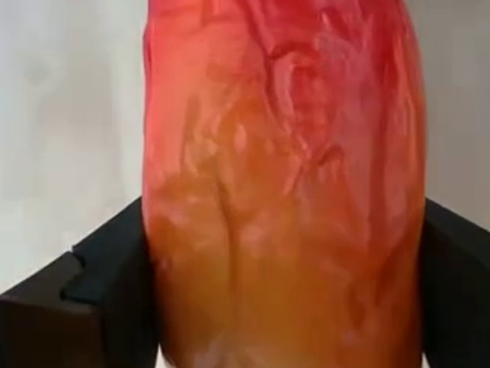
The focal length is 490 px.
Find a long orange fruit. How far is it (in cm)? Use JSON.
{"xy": [282, 132], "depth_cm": 7.7}
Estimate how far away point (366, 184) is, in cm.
7.8
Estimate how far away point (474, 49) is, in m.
0.158
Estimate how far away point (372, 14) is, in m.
0.082
